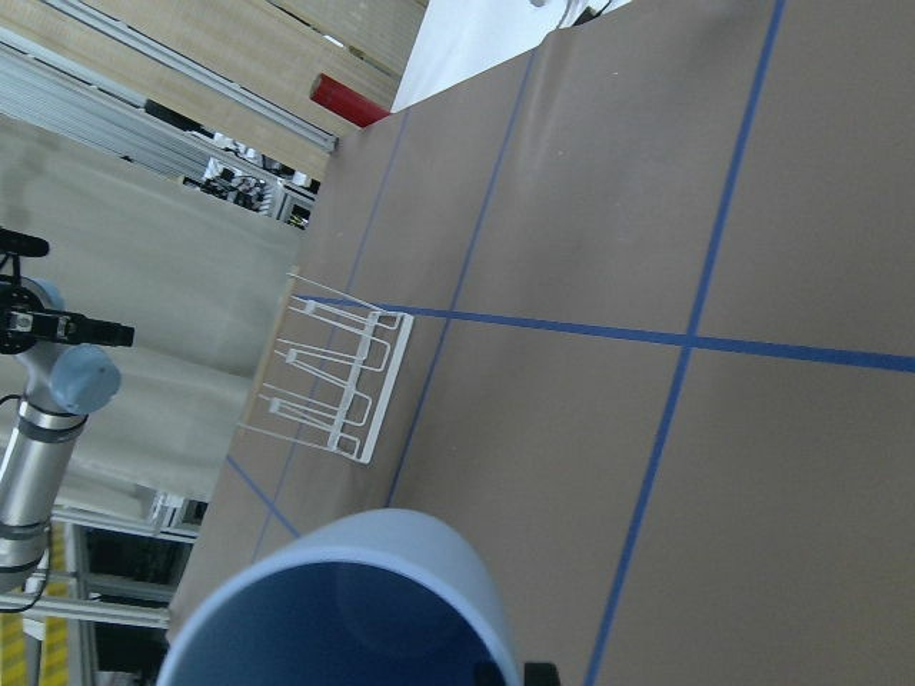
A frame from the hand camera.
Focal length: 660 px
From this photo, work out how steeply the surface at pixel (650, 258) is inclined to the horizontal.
0°
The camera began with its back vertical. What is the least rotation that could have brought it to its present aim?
31°
